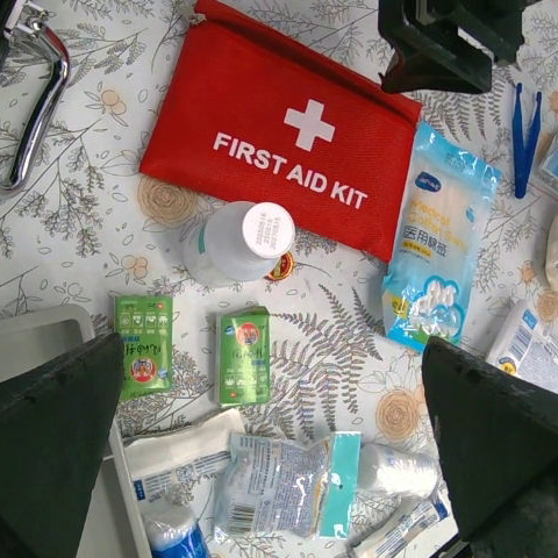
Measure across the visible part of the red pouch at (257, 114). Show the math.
Real size ≈ 18.1 cm
Endpoints: (171, 83), (407, 169)
Size in pixels = √((407 - 171)² + (169 - 83)²) = 251 px
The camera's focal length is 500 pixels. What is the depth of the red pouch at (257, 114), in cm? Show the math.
Distance from the camera = focal length × real size / size in pixels = 500 × 18.1 / 251 = 36.1 cm
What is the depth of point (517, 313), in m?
0.419
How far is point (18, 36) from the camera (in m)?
0.281
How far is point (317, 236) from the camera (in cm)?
37.2
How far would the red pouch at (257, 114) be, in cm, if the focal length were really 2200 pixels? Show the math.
Distance from the camera = focal length × real size / size in pixels = 2200 × 18.1 / 251 = 158.6 cm
